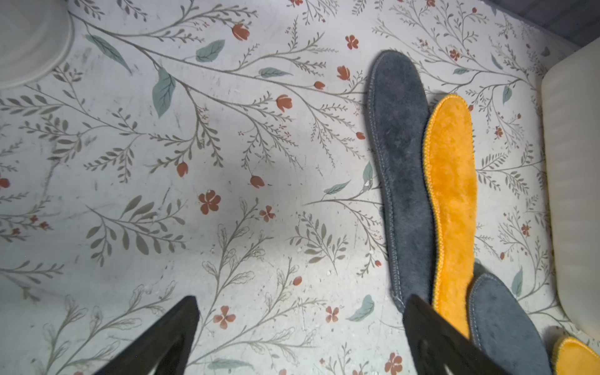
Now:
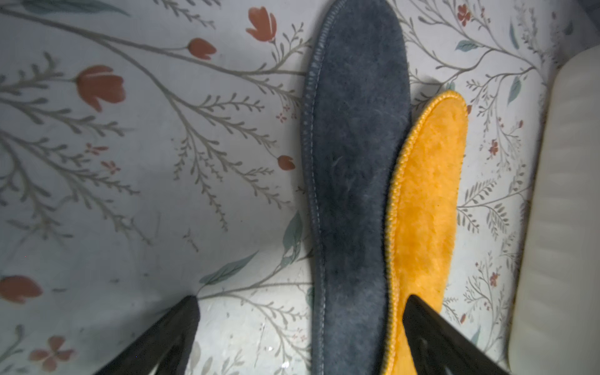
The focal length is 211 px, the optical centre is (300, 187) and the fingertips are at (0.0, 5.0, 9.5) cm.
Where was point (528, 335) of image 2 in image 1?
[570, 273]
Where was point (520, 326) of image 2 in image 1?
[561, 269]
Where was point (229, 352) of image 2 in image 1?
[340, 234]
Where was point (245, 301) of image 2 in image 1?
[346, 207]
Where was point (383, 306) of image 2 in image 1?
[430, 220]
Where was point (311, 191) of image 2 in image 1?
[376, 148]
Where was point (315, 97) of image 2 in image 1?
[373, 101]
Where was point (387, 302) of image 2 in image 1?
[432, 217]
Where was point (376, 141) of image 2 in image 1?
[409, 123]
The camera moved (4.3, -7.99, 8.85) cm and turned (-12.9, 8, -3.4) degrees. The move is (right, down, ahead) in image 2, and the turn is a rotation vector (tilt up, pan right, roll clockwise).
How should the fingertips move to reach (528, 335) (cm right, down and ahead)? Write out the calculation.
In image 1: (570, 273)
Lens distortion: small
Corrected for the turn = (570, 273) rotated by (12.9, -8, 3.4) degrees = (488, 225)
Disparity in y = 225 - 335 = -110 px
Pixels from centre = 225 - 187 = 38 px
Depth = (focal length * move down - pixels from centre * move ahead) / disparity = (211 * (-7.99) - 38 * 8.85) / (-110) = (-1685.89 - 336.3) / (-110) = -2022.19 / (-110) = 18.4 cm
Right of the camera ≈ 20.1 cm
Down from the camera ≈ 12.1 cm
From the fingertips = (right, down, depth) - fingertips = (20.1, 12.1, 18.4) - (0.0, 5.0, 9.5) = (20.1, 7.1, 8.9) cm
Between the fingers? no
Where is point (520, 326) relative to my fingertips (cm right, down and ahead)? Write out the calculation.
In image 1: (561, 269)
Lens distortion: small
Corrected for the turn = (561, 269) rotated by (12.9, -8, 3.4) degrees = (482, 222)
Disparity in y = 222 - 326 = -104 px
Pixels from centre = 222 - 187 = 35 px
Depth = (focal length * move down - pixels from centre * move ahead) / disparity = (211 * (-7.99) - 35 * 8.85) / (-104) = (-1685.89 - 309.75) / (-104) = -1995.64 / (-104) = 19.2 cm
Right of the camera ≈ 20.2 cm
Down from the camera ≈ 11.9 cm
From the fingertips = (right, down, depth) - fingertips = (20.2, 11.9, 19.2) - (0.0, 5.0, 9.5) = (20.2, 6.9, 9.7) cm
Between the fingers? no
